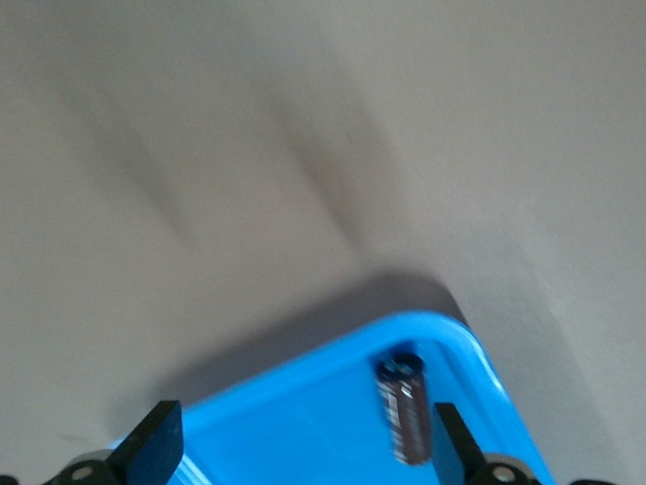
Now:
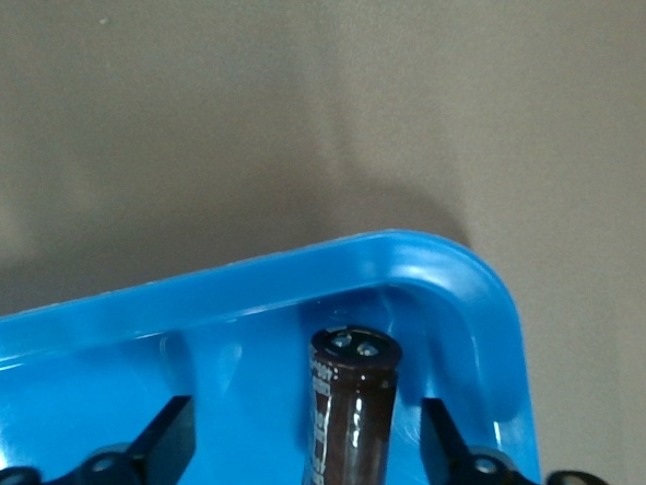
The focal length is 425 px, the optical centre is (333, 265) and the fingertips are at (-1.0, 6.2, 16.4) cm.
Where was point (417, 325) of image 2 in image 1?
[431, 346]
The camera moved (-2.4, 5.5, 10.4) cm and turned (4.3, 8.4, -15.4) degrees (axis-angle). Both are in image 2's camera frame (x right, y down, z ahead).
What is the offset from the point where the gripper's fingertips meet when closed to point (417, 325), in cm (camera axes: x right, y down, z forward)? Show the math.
In image 1: (431, 346)
Lens distortion: small
Corrected for the turn = (431, 346) rotated by (-4.3, -8.4, 15.4) degrees = (340, 392)
Shift in x = 340 − 417 = -77 px
Pixels from centre = 340 − 333 = 7 px
Depth = (focal length × move right − pixels from centre × move ahead) ÷ shift = (425 × (-2.4) − 7 × 10.4) ÷ (-77) = (-1020 − 72.8) ÷ (-77) = -1092.8 ÷ (-77) = 14.2 cm
Right of the camera = (x − centre x) × depth ÷ focal length = (417 − 333) × 14.2 ÷ 425 = 2.8 cm
Down from the camera = (y − centre y) × depth ÷ focal length = (325 − 265) × 14.2 ÷ 425 = 2.0 cm
From the fingertips = (right, down, depth) − fingertips = (2.8, 2.0, 14.2) − (-1.0, 6.2, 16.4) = (3.8, -4.2, -2.2) cm
Is that point where the fingertips would close? no
